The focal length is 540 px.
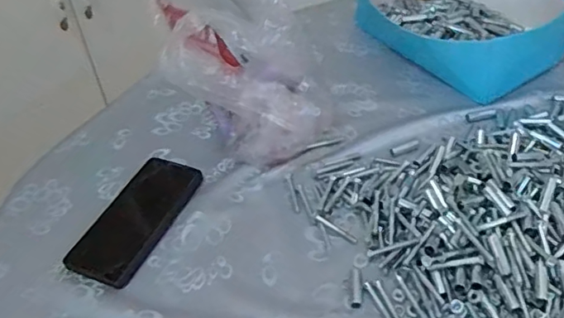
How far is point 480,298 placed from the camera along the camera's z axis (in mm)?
507

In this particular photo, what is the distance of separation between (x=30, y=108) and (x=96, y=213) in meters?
0.738

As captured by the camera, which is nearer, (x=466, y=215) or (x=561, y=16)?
(x=466, y=215)

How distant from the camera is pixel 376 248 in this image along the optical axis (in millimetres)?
562

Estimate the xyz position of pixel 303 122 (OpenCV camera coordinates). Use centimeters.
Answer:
(2.5, -4.3, 63.4)

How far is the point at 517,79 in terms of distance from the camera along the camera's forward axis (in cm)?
74.0

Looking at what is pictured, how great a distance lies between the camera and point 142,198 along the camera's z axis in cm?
63.6

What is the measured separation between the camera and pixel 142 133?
72.6 cm

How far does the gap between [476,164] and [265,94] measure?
25.9cm

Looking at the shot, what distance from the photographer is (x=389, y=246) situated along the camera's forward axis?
553 millimetres

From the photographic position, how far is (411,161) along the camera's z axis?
2.125ft

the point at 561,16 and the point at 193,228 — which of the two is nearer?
the point at 193,228

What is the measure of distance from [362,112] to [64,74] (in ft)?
2.690

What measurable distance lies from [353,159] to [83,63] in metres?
0.873

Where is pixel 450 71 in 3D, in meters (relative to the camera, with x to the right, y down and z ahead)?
(0.239, -0.124, 0.744)

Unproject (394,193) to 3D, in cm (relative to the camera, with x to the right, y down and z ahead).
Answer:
(12.7, 3.8, 60.0)

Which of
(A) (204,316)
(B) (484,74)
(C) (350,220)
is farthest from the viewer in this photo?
(B) (484,74)

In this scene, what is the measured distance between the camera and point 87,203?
2.093 feet

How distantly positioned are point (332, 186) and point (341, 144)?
76 mm

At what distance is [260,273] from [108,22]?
972 mm

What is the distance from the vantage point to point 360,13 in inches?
33.47

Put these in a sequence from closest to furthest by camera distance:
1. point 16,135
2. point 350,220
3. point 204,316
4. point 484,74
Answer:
point 204,316
point 350,220
point 484,74
point 16,135
